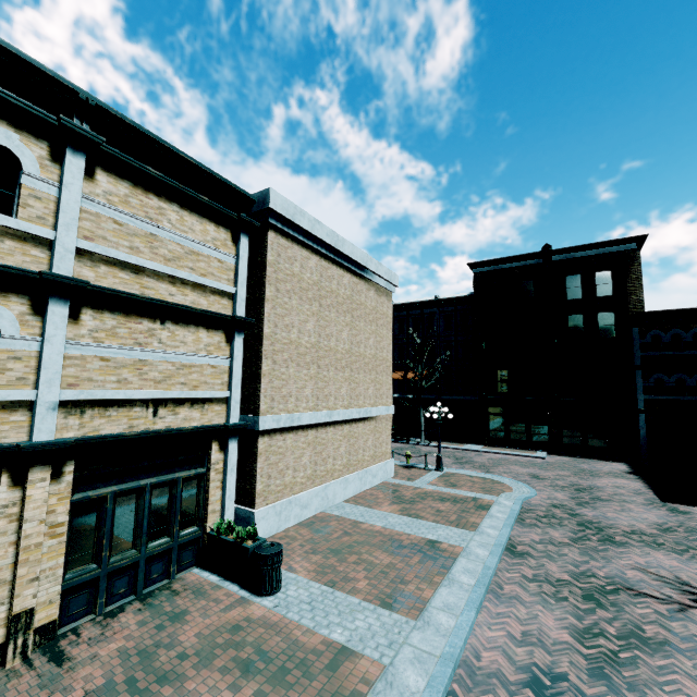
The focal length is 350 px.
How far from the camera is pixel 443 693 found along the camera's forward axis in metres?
5.12

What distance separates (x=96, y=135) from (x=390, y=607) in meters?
10.8

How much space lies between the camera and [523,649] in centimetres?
614

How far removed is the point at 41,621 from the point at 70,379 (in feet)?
13.3

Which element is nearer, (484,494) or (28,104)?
(28,104)

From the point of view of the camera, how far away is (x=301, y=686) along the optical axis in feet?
16.9

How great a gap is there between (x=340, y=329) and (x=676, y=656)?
11826mm

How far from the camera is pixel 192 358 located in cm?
843

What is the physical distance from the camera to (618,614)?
282 inches

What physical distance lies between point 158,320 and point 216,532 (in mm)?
5045

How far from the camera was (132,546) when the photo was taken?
24.2 ft

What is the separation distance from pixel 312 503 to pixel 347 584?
432 cm

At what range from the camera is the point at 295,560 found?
8906mm

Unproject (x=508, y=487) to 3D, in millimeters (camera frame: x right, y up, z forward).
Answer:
(7504, -6531, 16391)

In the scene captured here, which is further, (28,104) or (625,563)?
(625,563)

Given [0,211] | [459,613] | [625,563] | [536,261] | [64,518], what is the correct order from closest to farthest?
[0,211] < [64,518] < [459,613] < [625,563] < [536,261]

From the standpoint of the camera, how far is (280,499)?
10.9 m

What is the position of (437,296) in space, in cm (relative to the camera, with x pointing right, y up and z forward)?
(882, 514, 3462)

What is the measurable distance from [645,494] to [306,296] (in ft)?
56.9

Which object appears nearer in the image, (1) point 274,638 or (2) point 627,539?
(1) point 274,638

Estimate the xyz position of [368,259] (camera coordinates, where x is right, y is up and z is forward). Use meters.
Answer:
(0.92, 4.07, 15.96)

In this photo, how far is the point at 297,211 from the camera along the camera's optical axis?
11766 millimetres

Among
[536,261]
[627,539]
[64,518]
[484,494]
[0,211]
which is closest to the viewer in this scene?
[0,211]
